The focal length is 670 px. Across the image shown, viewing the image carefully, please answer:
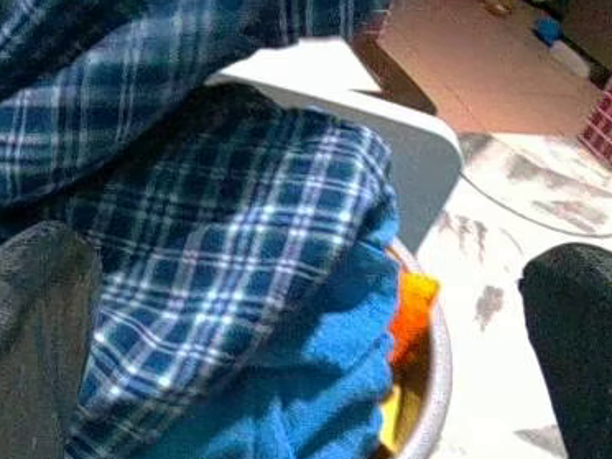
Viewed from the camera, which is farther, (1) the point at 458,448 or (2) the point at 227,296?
(1) the point at 458,448

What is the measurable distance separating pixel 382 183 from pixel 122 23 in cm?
12.5

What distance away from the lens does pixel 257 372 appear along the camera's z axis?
27.2cm

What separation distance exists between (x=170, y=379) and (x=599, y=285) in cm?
17.7

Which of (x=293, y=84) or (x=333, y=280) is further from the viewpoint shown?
(x=293, y=84)

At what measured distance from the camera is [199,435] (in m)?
0.25

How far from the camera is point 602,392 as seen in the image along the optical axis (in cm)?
8.4

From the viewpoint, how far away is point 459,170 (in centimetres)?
55.3

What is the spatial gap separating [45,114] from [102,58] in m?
0.03

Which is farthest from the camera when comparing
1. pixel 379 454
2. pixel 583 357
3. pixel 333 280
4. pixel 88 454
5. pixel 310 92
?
pixel 310 92

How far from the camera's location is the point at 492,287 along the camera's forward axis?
1416 millimetres

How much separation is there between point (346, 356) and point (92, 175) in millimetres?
135

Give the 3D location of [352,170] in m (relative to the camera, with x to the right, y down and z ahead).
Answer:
(0.019, -0.024, 0.277)

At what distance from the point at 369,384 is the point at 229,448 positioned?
0.260ft

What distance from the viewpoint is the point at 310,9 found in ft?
0.84

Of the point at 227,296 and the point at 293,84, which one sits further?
the point at 293,84

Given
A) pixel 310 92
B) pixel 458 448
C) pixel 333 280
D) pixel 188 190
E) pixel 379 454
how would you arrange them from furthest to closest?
pixel 458 448, pixel 310 92, pixel 379 454, pixel 333 280, pixel 188 190

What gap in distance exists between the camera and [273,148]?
0.932 feet

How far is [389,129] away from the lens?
0.54 meters

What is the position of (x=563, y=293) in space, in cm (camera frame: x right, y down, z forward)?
(3.6, 0.9, 9.5)

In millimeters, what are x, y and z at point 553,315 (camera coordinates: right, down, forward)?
(36, 12, 98)

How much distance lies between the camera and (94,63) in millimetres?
243

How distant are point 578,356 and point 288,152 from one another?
0.20 metres
